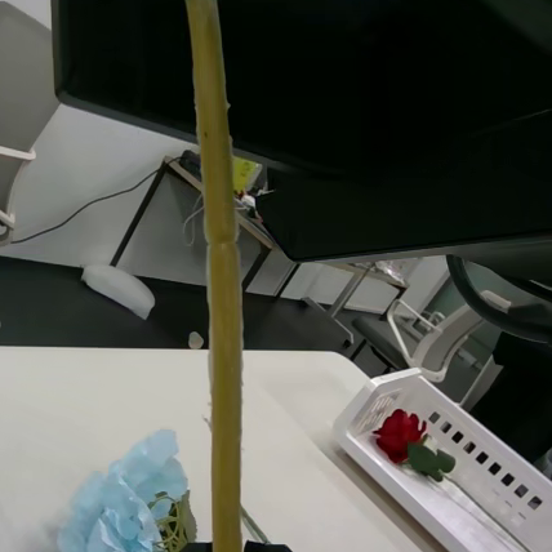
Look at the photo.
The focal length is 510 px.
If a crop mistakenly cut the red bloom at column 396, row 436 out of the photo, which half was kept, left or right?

left

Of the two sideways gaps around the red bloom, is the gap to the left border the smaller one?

no

